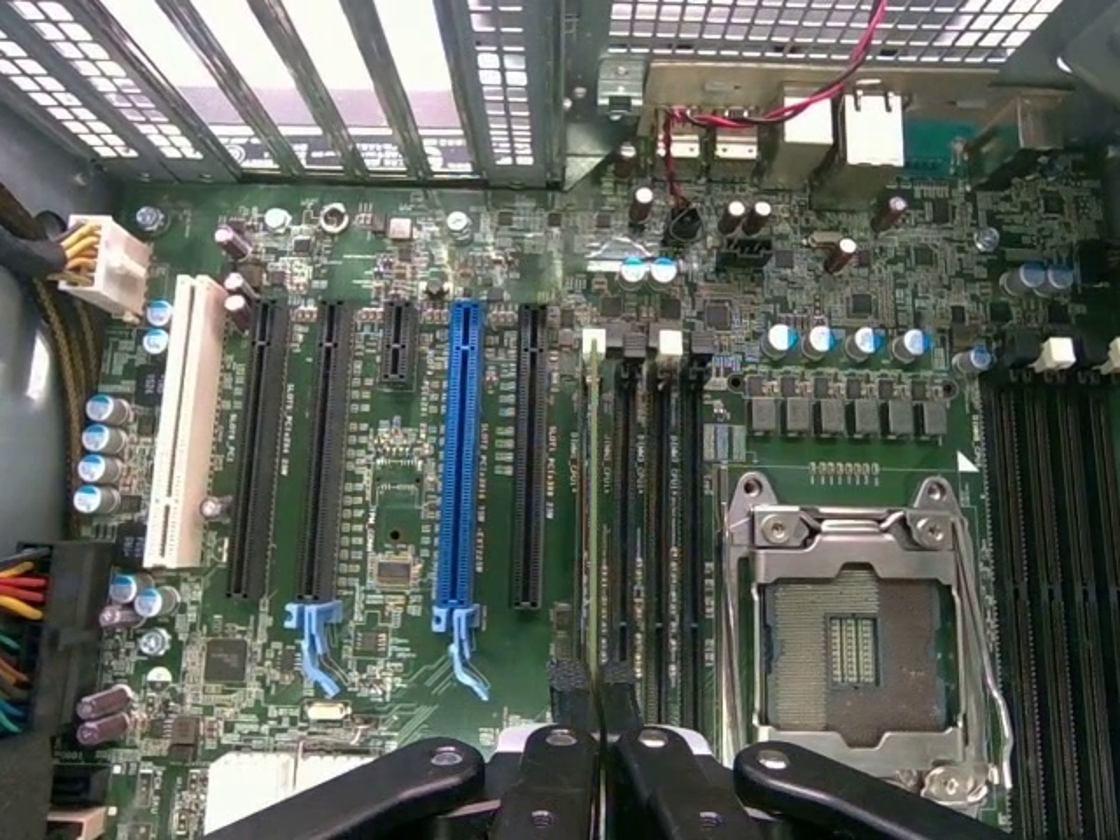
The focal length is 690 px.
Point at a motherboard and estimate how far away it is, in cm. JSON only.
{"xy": [518, 429], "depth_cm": 21.3}
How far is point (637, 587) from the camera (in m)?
0.205
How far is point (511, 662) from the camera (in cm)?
20.3
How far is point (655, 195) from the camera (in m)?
0.226
